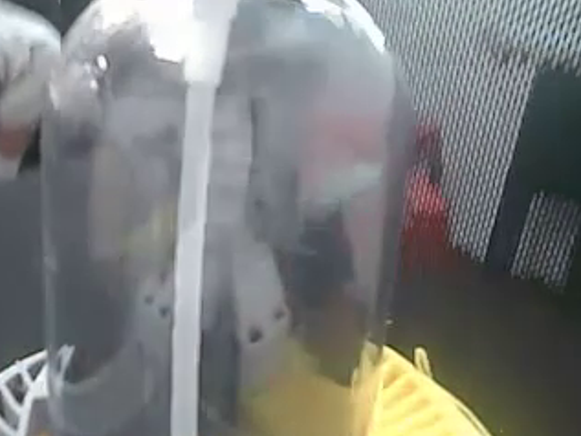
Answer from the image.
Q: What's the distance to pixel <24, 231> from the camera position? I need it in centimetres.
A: 42.0 centimetres
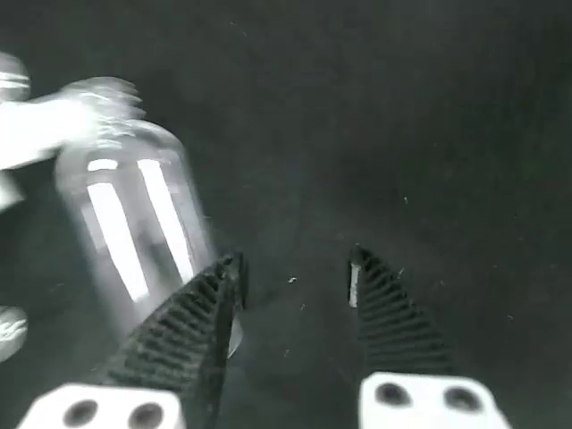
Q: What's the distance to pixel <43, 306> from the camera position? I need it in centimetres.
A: 18.4 centimetres
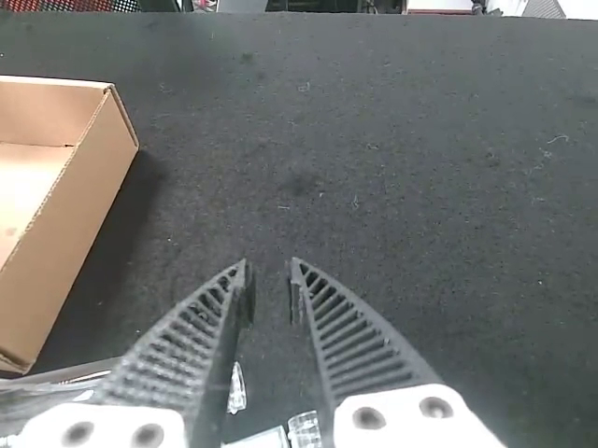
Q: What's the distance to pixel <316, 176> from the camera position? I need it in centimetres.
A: 26.5 centimetres
